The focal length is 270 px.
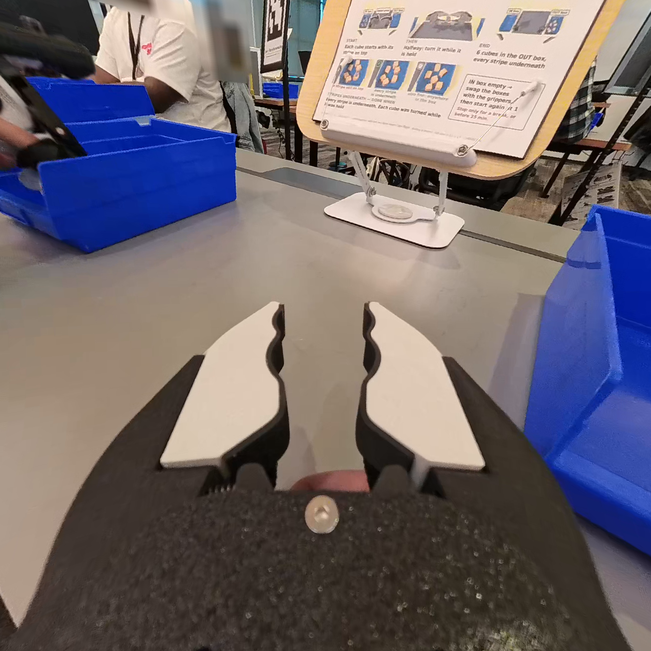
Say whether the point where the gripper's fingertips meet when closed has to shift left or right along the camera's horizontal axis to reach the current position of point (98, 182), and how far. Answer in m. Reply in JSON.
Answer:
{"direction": "left", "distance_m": 0.258}

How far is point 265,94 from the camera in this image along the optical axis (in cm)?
254.7

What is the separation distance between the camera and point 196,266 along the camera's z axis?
33.6 centimetres

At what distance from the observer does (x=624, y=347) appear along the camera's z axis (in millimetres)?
274

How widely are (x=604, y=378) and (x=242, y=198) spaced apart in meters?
0.561

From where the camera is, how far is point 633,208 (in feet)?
10.252

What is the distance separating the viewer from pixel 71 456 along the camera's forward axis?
0.168 meters

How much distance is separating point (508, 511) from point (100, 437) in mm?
223

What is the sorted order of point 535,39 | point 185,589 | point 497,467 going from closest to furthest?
1. point 185,589
2. point 497,467
3. point 535,39

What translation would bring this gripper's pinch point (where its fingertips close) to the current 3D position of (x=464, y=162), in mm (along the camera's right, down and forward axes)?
(162, -180, 174)

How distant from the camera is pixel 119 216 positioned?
350mm

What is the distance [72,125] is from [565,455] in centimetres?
69.0

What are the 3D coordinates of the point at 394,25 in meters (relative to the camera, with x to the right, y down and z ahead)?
(0.087, -0.378, 0.344)

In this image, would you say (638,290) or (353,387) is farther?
(638,290)

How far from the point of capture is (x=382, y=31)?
35.1 cm

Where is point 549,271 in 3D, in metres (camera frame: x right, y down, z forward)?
(0.319, -0.077, 0.388)

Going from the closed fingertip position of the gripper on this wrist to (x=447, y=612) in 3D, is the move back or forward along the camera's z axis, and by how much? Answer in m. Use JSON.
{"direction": "back", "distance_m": 0.104}

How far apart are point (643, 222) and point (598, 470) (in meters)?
0.282

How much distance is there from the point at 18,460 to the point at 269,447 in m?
0.200

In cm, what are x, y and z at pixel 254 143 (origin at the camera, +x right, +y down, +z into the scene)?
(-35.0, -88.9, 133.8)

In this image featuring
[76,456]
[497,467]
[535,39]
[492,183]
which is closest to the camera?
[497,467]

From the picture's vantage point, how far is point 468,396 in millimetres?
78

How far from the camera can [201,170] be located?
1.378 feet

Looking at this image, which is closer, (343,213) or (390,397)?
(390,397)

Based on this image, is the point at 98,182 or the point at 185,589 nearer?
the point at 185,589

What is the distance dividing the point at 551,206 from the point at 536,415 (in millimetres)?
3847

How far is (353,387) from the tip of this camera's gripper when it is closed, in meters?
0.100
